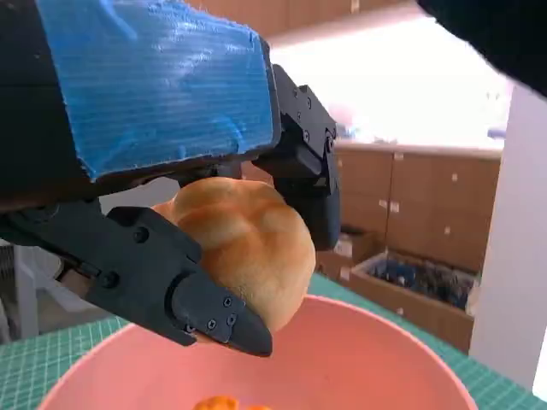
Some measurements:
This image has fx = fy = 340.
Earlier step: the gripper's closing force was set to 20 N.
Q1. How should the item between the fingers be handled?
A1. Hold it gently so the soft item isn't squashed or torn.

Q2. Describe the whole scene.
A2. A black gripper with blue tape on it holds a golden-brown bread roll above a pink bowl, which has something orange inside. The bowl is on a green mat with grid lines. Behind it are brown cabinets and an open drawer full of items, with a bright area above.

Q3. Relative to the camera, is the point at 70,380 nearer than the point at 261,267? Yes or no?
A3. no

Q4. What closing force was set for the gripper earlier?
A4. The closing force was set to 20 N.

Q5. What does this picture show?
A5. A black gripper holding a bread roll over a pink bowl on a green gridded mat.

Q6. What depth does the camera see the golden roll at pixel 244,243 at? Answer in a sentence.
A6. The image puts the golden roll at pixel 244,243 at a depth of 11.8 centimetres.

